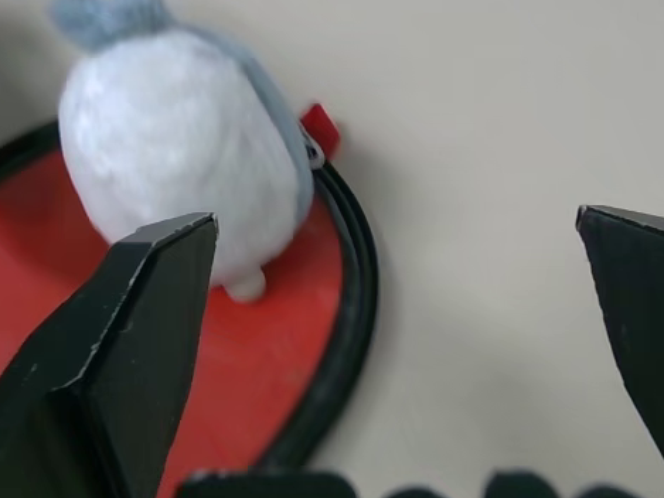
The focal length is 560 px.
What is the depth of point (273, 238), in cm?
17.4
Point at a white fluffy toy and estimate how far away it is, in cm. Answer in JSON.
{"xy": [176, 128], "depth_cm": 15.4}
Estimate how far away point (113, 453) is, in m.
0.061
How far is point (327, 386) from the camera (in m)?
0.183
